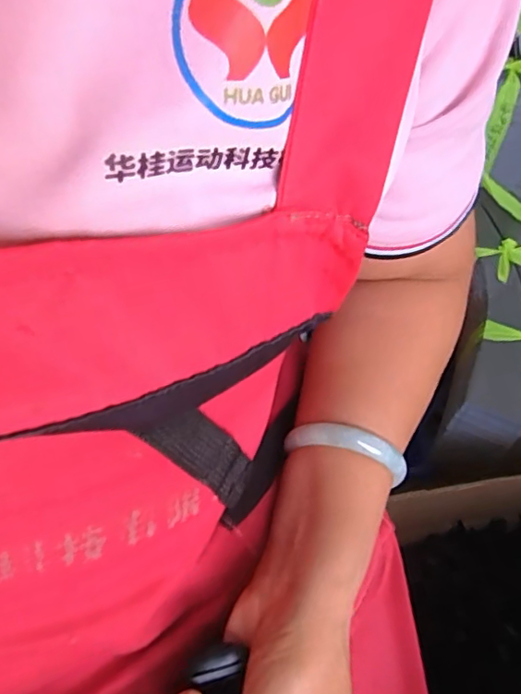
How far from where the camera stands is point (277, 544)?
272mm

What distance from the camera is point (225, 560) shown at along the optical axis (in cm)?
28.3

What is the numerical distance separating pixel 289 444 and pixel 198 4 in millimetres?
211

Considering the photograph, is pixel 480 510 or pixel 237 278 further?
pixel 480 510

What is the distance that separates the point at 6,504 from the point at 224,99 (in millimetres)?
157

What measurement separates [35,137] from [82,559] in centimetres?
15.5

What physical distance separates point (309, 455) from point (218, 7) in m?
0.203

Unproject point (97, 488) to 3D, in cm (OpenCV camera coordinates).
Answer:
(-6.2, 5.8, 22.1)

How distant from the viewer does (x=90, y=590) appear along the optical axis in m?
0.226

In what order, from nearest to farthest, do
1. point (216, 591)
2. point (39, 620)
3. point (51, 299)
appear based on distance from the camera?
point (51, 299) < point (39, 620) < point (216, 591)

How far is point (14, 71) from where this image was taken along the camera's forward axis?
14.8 cm

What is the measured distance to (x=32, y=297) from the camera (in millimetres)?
158

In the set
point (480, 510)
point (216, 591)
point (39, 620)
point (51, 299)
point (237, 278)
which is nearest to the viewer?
point (51, 299)

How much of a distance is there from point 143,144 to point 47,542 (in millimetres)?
151

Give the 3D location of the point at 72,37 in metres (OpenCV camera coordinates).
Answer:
(-0.044, -0.073, 0.148)

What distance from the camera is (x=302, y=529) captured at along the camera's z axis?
26.7 cm

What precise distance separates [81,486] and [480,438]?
795 mm

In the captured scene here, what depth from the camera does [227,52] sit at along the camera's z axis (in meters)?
0.150

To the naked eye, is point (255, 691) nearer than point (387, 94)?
No

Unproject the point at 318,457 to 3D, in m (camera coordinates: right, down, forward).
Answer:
(0.032, 0.060, 0.285)

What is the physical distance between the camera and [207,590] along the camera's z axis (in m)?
0.278

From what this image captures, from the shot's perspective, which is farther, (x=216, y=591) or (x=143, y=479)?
(x=216, y=591)

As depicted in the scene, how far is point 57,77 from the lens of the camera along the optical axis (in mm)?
150
